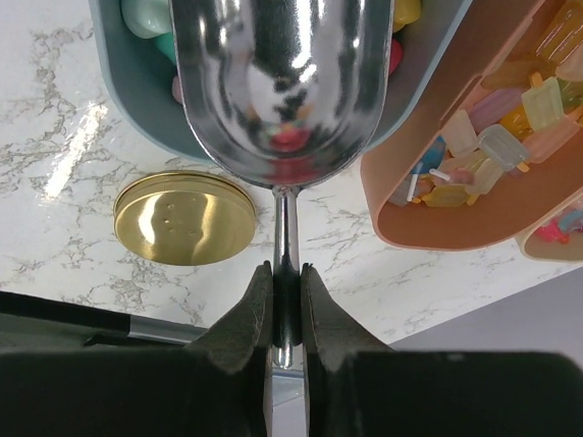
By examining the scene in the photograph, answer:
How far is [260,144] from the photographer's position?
11.5 cm

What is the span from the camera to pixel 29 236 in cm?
24.7

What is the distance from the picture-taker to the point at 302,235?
0.925ft

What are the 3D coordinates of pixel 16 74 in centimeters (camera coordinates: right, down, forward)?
(-11.0, -5.8, 15.9)

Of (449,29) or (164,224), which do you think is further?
(164,224)

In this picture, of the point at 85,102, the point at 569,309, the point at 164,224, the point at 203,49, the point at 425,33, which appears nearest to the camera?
the point at 203,49

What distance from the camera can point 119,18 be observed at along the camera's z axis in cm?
11.9

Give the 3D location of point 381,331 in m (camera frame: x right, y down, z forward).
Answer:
(0.108, 0.136, 0.476)

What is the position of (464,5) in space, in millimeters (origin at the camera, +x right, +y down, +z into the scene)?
(49, -61, 112)

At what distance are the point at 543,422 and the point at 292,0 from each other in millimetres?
95

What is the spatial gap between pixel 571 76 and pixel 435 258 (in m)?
0.19

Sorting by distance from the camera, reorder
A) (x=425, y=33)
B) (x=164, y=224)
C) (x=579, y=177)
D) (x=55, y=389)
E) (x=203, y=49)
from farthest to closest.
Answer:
(x=164, y=224), (x=579, y=177), (x=425, y=33), (x=203, y=49), (x=55, y=389)

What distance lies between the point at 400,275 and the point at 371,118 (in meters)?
0.26

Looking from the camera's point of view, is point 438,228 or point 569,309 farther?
point 569,309

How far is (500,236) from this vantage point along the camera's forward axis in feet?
0.75

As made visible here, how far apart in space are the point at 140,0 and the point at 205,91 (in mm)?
37

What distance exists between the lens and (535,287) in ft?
1.54

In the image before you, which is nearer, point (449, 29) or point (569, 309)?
point (449, 29)

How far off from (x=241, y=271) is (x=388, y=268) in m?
0.12

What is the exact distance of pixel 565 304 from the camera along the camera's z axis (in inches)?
17.40

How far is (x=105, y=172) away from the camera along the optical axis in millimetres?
209

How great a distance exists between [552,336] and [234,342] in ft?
1.59

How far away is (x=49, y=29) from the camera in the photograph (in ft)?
0.48
